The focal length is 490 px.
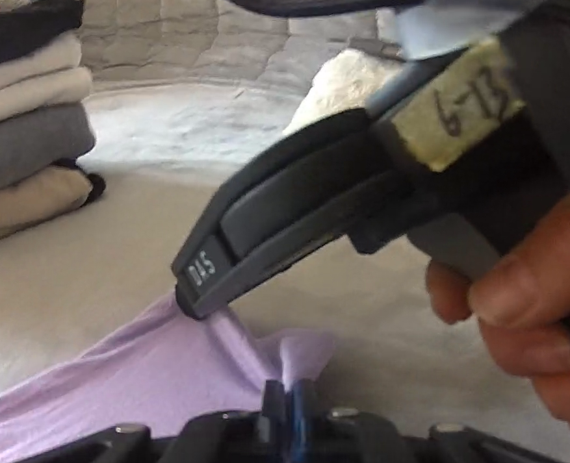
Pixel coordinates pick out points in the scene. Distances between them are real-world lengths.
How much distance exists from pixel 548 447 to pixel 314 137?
0.145 m

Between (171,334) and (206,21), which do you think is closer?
(171,334)

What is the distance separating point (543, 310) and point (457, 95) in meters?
0.049

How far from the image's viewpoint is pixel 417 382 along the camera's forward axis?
187mm

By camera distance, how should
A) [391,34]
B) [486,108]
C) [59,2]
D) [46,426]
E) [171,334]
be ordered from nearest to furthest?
[486,108]
[46,426]
[171,334]
[59,2]
[391,34]

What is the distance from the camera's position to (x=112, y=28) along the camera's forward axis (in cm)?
86.5

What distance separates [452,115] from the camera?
81 millimetres

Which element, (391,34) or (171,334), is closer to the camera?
(171,334)

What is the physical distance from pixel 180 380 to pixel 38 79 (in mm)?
257

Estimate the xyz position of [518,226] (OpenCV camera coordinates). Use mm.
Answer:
(57, -2, 109)

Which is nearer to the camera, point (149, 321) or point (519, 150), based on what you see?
point (519, 150)

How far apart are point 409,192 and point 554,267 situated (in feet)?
0.114

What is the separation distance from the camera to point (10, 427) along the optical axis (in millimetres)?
151

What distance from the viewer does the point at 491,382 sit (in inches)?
7.22

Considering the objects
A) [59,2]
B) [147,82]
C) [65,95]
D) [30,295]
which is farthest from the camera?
[147,82]

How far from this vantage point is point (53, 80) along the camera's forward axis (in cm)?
31.8

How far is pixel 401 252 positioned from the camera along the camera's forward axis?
11.05 inches

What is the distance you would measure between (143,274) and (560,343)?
21.9 cm

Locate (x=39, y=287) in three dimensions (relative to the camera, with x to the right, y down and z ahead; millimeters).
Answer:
(-144, 30, 258)

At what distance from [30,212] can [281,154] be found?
299 mm

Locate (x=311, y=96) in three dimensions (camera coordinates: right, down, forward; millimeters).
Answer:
(25, -127, 444)

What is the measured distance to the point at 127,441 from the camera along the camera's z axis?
84 mm

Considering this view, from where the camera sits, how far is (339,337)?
0.213m
